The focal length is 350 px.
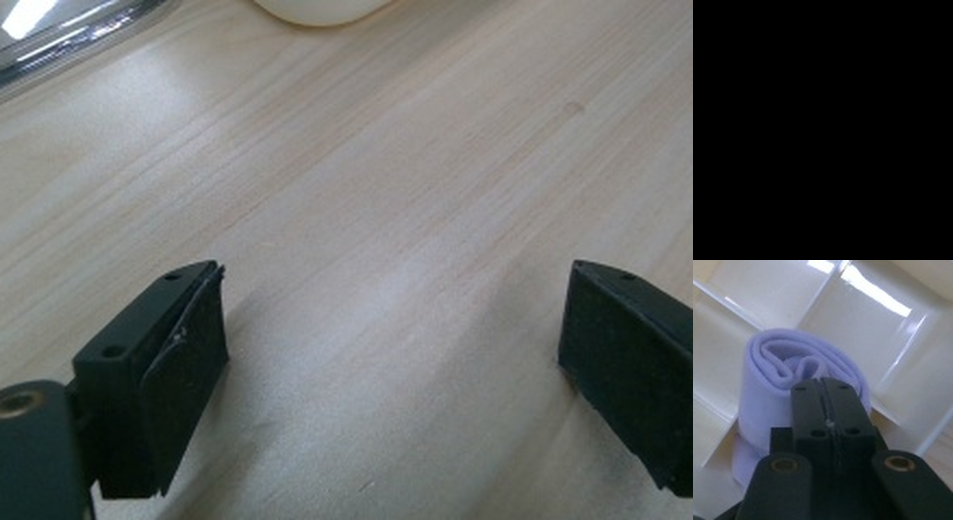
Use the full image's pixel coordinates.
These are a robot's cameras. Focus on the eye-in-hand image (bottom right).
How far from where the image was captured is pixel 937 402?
126mm

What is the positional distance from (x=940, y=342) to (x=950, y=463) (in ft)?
0.235

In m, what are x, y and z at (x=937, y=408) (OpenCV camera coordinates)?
(0.038, 0.006, 0.123)

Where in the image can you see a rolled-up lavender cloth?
(786, 374)

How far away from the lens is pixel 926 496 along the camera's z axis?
0.206ft

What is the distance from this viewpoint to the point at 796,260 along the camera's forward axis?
0.589 ft

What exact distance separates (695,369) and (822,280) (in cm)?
8.3

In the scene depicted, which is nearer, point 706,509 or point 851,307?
point 706,509

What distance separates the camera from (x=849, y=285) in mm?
182

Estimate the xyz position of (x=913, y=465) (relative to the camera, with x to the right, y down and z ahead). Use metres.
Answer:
(0.018, 0.015, 0.072)

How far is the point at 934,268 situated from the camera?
6.11 inches

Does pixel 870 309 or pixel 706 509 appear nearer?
pixel 706 509

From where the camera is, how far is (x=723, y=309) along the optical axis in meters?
0.184

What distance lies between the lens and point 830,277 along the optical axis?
17.8 cm

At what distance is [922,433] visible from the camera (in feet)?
0.396

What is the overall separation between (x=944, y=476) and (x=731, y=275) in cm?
15.7

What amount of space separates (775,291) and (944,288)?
0.082 meters

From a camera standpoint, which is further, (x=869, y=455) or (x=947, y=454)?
(x=947, y=454)
